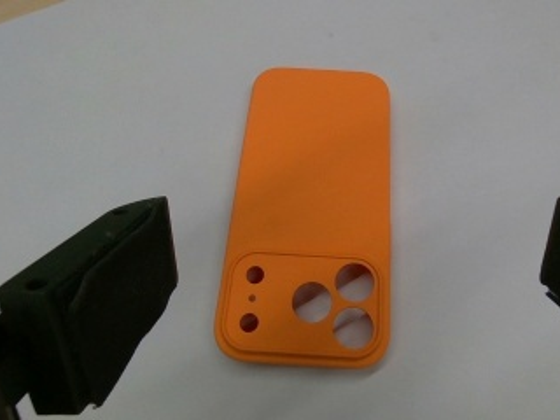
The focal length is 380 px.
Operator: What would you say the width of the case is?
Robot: about 7.4 cm
